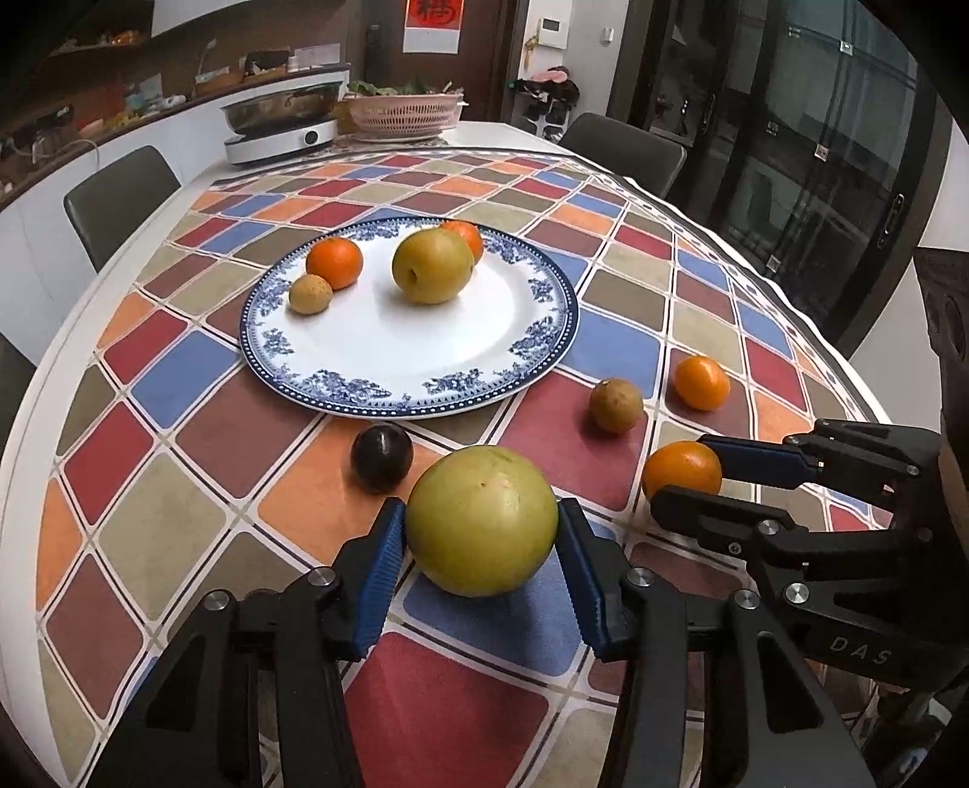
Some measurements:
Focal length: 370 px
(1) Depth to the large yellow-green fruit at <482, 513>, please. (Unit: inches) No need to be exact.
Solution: 4
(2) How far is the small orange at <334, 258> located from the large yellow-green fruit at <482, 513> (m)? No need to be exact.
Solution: 0.20
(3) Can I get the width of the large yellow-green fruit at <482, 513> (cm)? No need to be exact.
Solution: 5
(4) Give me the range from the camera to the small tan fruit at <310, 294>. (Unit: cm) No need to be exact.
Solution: 20
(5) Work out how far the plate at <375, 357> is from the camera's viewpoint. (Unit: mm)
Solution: 193
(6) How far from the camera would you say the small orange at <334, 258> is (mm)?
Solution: 214
